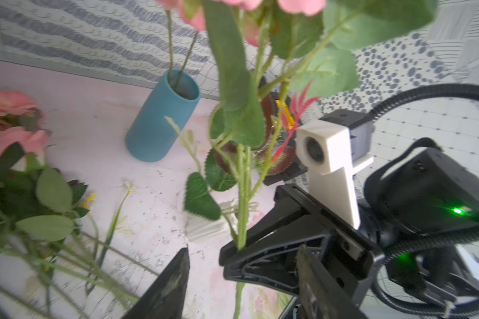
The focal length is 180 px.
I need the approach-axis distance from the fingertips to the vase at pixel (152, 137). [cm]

Approx. 28.0 centimeters.

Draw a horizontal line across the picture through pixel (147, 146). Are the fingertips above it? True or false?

False.

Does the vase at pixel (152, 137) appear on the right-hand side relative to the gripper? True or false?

False

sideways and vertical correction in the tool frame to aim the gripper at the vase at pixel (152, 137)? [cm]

18.6 centimeters to the left / 4.6 centimeters down.

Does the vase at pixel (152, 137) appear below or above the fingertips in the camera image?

Above.

